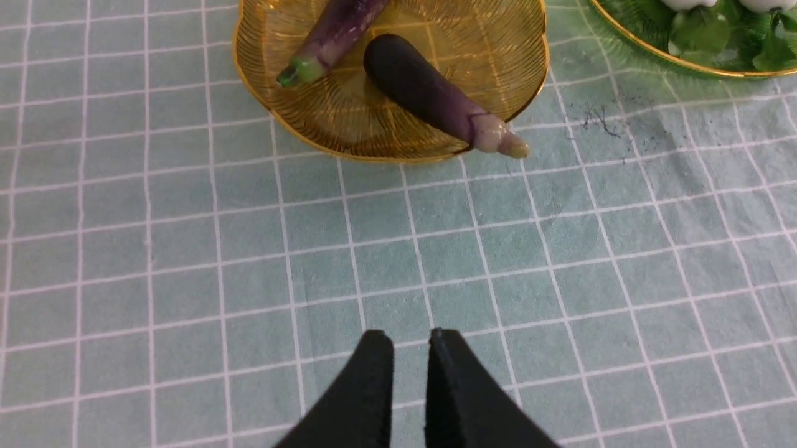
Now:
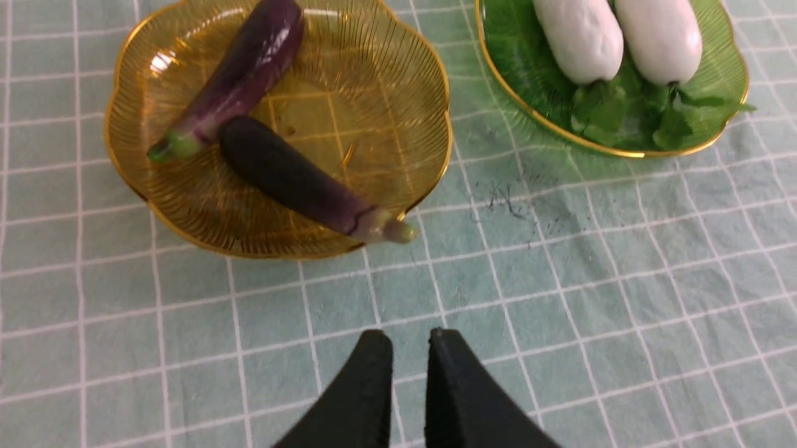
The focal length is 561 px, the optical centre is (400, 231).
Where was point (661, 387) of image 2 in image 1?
[756, 294]
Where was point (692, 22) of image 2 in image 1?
out of view
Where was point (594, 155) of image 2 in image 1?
[691, 78]
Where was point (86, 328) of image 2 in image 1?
[220, 219]
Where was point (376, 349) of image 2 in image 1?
on the gripper
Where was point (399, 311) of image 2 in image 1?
[495, 216]
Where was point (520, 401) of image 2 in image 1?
[613, 300]
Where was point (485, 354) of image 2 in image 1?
[578, 257]
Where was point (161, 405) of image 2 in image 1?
[284, 285]
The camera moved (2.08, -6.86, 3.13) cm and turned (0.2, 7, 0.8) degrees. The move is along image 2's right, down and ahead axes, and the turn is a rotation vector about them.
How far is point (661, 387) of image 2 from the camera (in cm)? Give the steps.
Match in image 1: (756, 294)
Lens distortion: small
Corrected for the turn = (756, 294) rotated by (-0.2, -7, -0.8) degrees = (667, 288)
Parallax in y = 288 - 387 = -99 px
Pixels from centre = 288 - 231 = 57 px
Depth = (focal length * move down - pixels from centre * move ahead) / parallax = (561 * (-6.86) - 57 * 3.13) / (-99) = (-3848.46 - 178.41) / (-99) = -4026.87 / (-99) = 40.7 cm
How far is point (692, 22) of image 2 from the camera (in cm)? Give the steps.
Match in image 1: out of view, so can't triangulate
Estimated depth ≈ 49.0 cm
